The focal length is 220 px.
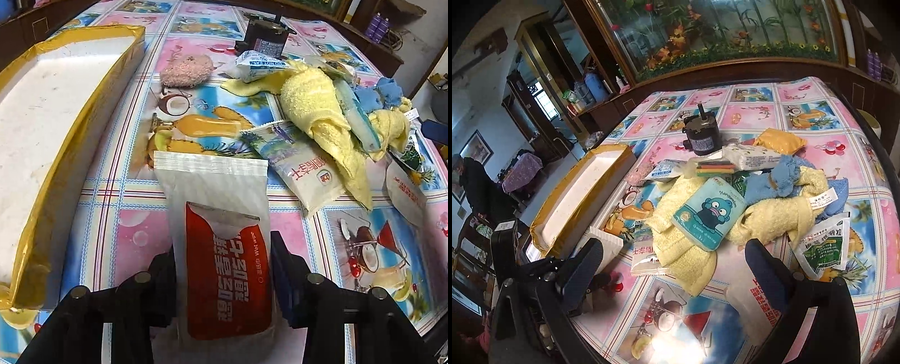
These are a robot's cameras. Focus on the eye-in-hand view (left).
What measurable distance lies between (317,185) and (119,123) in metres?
0.172

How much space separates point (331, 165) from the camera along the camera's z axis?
0.171 meters

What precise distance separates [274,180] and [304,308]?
114mm

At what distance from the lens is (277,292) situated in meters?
0.089

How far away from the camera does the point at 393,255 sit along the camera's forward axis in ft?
0.502

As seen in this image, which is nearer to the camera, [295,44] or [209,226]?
[209,226]

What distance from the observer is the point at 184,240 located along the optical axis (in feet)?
0.322

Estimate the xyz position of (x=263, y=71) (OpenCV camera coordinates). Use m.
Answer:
(0.039, -0.110, 0.200)

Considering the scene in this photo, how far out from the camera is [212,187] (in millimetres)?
121

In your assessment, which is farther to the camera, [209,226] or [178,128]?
[178,128]

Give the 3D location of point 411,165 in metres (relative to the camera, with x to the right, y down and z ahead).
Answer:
(0.254, -0.024, 0.220)

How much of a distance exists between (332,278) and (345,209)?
0.210 ft

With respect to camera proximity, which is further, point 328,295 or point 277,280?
point 277,280

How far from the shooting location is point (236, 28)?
369 mm

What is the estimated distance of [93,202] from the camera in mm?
133

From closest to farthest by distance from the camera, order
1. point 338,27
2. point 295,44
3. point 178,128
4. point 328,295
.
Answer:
point 328,295 → point 178,128 → point 295,44 → point 338,27

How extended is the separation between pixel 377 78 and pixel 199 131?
0.441 m

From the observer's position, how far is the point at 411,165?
220mm

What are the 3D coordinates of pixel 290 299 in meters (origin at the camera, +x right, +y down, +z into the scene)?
(0.025, 0.044, 0.073)

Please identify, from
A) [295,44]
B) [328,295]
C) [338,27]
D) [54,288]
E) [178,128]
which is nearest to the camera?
[328,295]

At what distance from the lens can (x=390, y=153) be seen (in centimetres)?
23.9

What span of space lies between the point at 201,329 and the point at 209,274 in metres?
0.026
